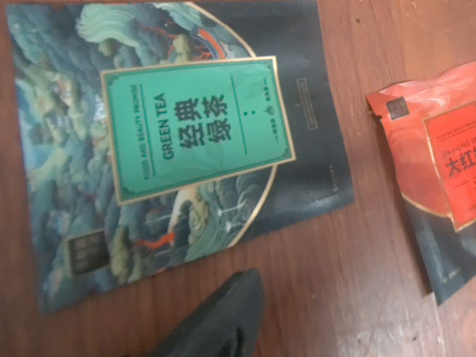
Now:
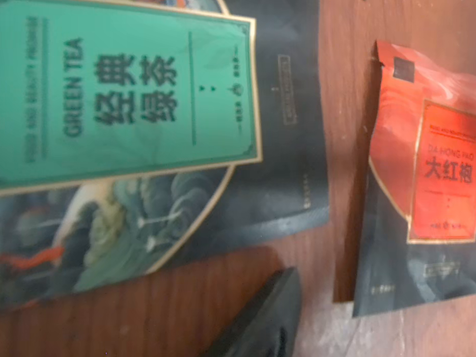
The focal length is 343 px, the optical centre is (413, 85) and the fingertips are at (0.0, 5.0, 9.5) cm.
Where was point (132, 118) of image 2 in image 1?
[203, 141]
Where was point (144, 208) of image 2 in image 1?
[220, 202]
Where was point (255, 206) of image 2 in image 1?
[296, 193]
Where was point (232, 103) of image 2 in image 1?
[268, 120]
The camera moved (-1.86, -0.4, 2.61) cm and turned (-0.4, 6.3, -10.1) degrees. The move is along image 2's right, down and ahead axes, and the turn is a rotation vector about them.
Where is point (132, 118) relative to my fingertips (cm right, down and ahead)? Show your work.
Match in image 1: (203, 141)
Lens distortion: small, but non-square pixels can throw off triangulation
Depth by eye: about 7.8 cm
Right of the camera = (x - centre x) * depth / focal length = (132 - 413) * 7.8 / 343 = -6.4 cm
Down from the camera = (y - centre y) * depth / focal length = (118 - 85) * 7.8 / 343 = 0.8 cm
From the fingertips = (right, down, depth) - fingertips = (-6.4, 0.8, 7.8) - (0.0, 5.0, 9.5) = (-6.4, -4.2, -1.7) cm
Between the fingers? no
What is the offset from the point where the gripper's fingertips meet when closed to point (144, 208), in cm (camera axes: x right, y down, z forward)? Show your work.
Match in image 1: (220, 202)
Lens distortion: small
Corrected for the turn = (220, 202) rotated by (0.4, -6.3, 10.1) degrees = (148, 166)
Shift in y = 166 - 208 = -42 px
Pixels from centre = 166 - 85 = 81 px
Depth = (focal length * move down - pixels from centre * move ahead) / shift = (343 * (-0.4) - 81 * 2.61) / (-42) = (-137.2 - 211.41) / (-42) = -348.61 / (-42) = 8.3 cm
Right of the camera: about -6.5 cm
Down from the camera: about 2.8 cm
From the fingertips = (right, down, depth) - fingertips = (-6.5, 2.8, 8.3) - (0.0, 5.0, 9.5) = (-6.5, -2.2, -1.2) cm
Between the fingers? no
